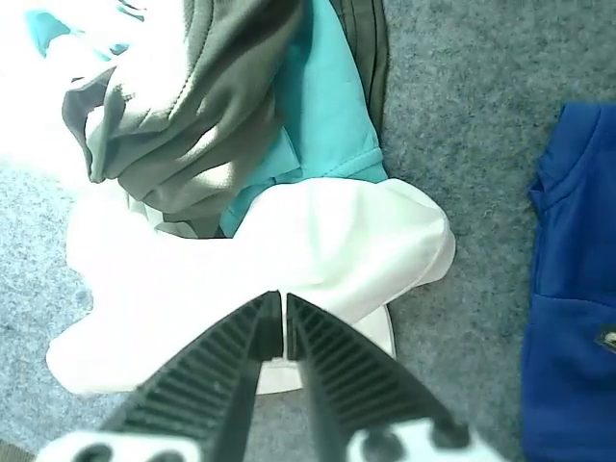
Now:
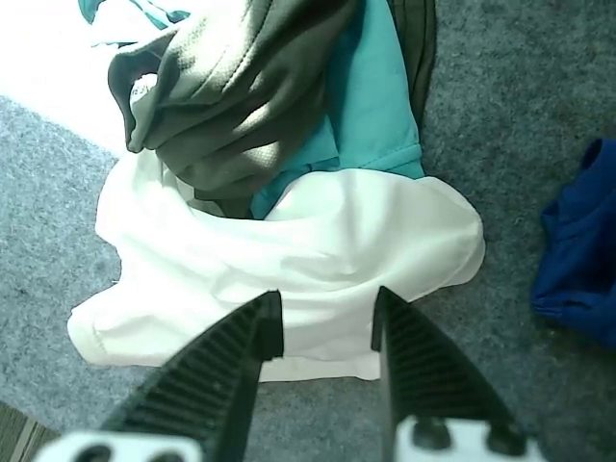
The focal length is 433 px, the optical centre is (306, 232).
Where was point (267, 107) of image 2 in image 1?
[216, 128]
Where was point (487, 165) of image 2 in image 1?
[450, 161]
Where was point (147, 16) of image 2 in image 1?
[93, 51]
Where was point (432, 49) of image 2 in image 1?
[385, 53]
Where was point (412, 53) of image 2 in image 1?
[365, 58]
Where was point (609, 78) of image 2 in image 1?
[562, 64]
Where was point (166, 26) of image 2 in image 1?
[109, 59]
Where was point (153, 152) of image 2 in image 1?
[116, 181]
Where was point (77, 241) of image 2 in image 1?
[57, 272]
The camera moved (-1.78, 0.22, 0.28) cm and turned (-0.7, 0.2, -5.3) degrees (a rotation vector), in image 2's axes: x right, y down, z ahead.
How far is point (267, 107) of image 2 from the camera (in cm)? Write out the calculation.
In image 1: (216, 128)
Lens distortion: small
Without the rotation = (216, 128) rotated by (0.7, -0.2, 5.3) degrees = (224, 114)
Parallax in x = 224 − 267 = -43 px
Pixels from centre = 224 − 306 = -82 px
Depth = (focal length × move right − pixels from centre × move ahead) ÷ parallax = (433 × (-1.78) − (-82) × 0.28) ÷ (-43) = (-770.74 − (-22.96)) ÷ (-43) = -747.78 ÷ (-43) = 17.4 cm
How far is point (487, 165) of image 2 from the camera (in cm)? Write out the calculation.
In image 1: (450, 161)
Lens distortion: small
Without the rotation = (450, 161) rotated by (0.7, -0.2, 5.3) degrees = (455, 169)
Parallax in x = 455 − 487 = -32 px
Pixels from centre = 455 − 306 = 149 px
Depth = (focal length × move right − pixels from centre × move ahead) ÷ parallax = (433 × (-1.78) − 149 × 0.28) ÷ (-32) = (-770.74 − 41.72) ÷ (-32) = -812.46 ÷ (-32) = 25.4 cm
